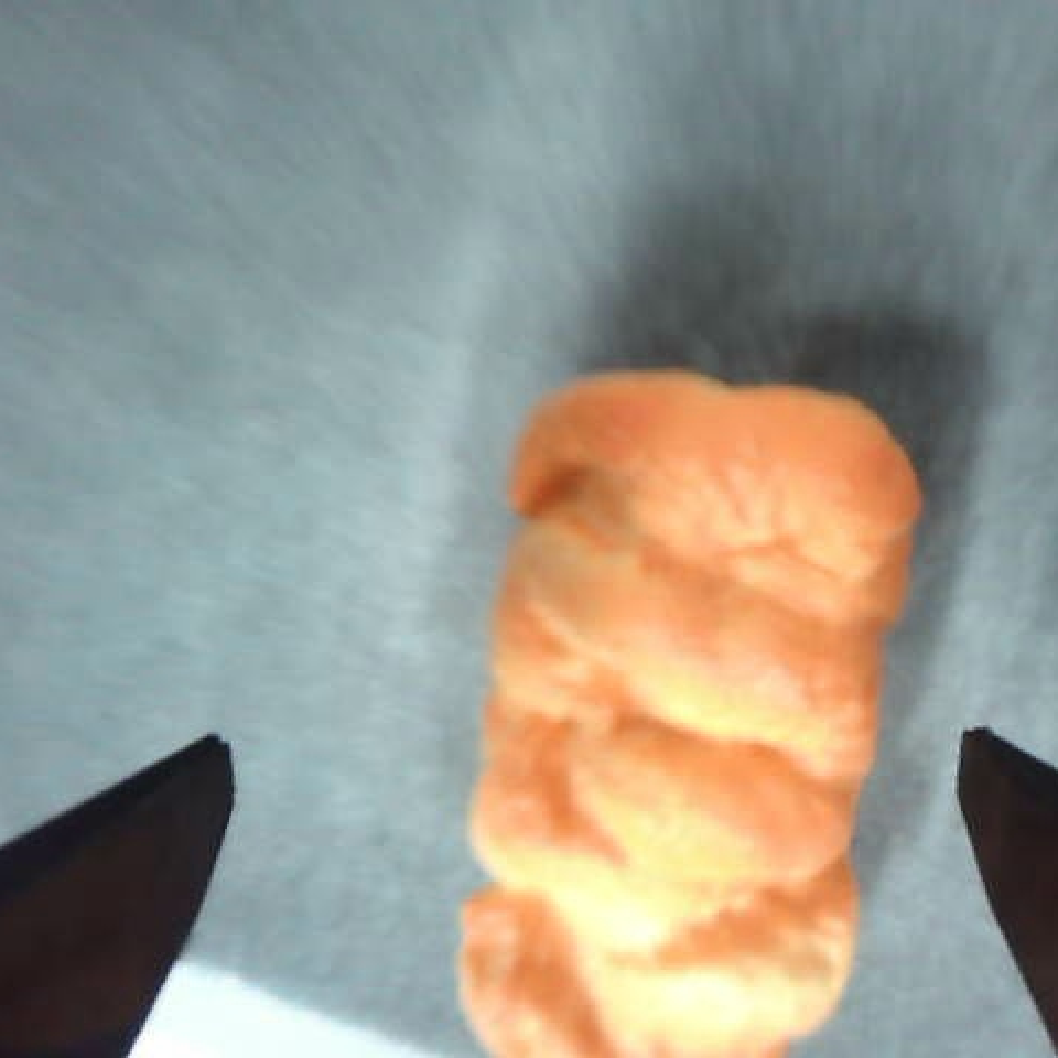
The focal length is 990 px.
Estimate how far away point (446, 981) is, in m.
0.19
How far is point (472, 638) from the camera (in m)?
0.18
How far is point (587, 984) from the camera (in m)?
0.13
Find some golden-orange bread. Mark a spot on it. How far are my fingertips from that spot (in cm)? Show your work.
Where the fingertips would meet: pixel (603, 764), depth ~ 12.3 cm
Golden-orange bread: pixel (688, 706), depth ~ 12.3 cm
Ahead = object depth - fingertip depth = 12.3 - 12.3 = 0.0 cm
Right of the fingertips ~ 1.1 cm
Down from the fingertips ~ -0.7 cm
Straight-line distance = sqrt(ahead**2 + right**2 + down**2) = sqrt(0.0**2 + 1.1**2 + (-0.7)**2) = 1.3 cm
